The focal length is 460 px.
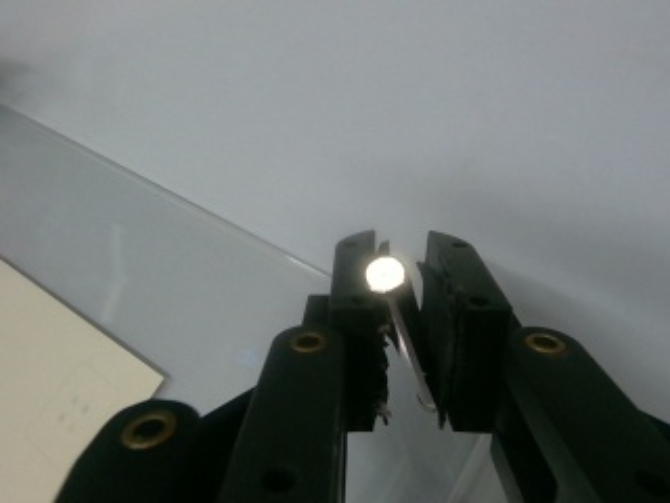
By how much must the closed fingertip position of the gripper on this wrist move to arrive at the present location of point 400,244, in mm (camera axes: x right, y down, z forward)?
(7, -9, 34)

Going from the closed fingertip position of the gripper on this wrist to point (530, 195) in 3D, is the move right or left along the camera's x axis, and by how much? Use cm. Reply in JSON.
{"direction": "right", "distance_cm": 4.8}

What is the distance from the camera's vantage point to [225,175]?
0.620ft

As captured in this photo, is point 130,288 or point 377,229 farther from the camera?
point 130,288

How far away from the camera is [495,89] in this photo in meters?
0.17

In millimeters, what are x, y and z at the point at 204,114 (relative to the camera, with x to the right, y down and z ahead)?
(-61, -64, 216)

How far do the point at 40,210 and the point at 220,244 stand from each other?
0.345ft

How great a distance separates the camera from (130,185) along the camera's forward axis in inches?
8.05

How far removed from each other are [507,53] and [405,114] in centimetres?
4.8

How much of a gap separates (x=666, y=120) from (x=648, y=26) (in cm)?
4.8

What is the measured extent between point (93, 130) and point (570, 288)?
0.762 feet

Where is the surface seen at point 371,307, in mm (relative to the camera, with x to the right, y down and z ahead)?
(7, 10, 81)

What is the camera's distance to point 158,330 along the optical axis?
158 millimetres

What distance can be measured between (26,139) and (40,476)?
188 millimetres

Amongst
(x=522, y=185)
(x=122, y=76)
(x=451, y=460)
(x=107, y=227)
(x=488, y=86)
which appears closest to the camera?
(x=451, y=460)

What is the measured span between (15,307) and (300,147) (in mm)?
130

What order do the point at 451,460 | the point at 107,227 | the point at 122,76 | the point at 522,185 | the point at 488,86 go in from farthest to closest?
the point at 122,76
the point at 107,227
the point at 488,86
the point at 522,185
the point at 451,460

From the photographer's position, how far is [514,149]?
0.15 m

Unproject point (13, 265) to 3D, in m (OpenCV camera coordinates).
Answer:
(-0.138, 0.006, 0.200)

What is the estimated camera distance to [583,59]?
0.16m

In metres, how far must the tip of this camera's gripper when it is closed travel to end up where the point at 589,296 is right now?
0.06

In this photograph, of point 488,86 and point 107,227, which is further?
point 107,227

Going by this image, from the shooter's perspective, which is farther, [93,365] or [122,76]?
[122,76]

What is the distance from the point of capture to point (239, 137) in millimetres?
199

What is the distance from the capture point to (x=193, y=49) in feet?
0.82

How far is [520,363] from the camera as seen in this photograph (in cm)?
6.6

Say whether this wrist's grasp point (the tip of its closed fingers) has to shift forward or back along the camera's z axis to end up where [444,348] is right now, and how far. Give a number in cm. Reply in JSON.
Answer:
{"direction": "back", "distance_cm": 3.2}
